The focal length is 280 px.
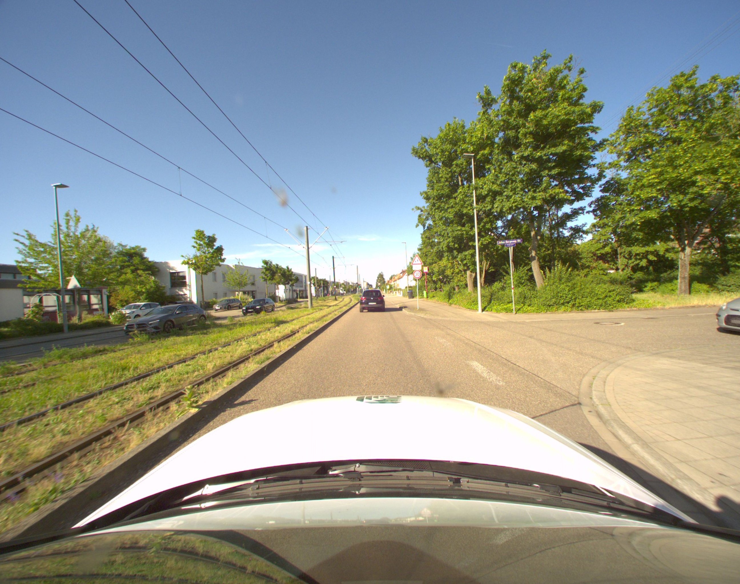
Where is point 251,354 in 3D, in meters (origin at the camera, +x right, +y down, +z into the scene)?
(-3.14, 1.62, 7.05)

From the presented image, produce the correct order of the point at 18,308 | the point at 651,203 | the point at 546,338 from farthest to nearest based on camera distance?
the point at 18,308, the point at 651,203, the point at 546,338

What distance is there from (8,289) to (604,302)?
40.1m

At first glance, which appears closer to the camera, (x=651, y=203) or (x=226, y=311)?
(x=651, y=203)

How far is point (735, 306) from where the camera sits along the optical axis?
7225 mm

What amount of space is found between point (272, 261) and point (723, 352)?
38742 mm

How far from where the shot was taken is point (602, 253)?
4159 centimetres

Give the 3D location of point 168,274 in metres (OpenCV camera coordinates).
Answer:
(-30.78, -2.33, 41.14)

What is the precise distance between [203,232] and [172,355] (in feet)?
62.0

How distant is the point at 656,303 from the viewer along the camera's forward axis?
13.8 meters

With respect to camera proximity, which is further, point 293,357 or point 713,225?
point 713,225

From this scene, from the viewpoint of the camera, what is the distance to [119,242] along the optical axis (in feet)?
136

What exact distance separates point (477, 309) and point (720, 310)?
9.13 meters

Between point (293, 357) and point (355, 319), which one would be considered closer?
point (293, 357)

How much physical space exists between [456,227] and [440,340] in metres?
11.2

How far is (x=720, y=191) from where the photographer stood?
11.4 metres

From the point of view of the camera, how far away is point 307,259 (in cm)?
2379

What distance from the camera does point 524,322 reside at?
448 inches

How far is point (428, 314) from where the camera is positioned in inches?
611

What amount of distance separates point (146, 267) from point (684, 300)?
53985 mm

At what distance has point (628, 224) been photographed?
15.7 m

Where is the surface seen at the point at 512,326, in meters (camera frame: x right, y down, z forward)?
(5.18, 1.35, 10.44)

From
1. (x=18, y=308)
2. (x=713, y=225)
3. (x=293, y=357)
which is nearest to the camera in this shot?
(x=293, y=357)
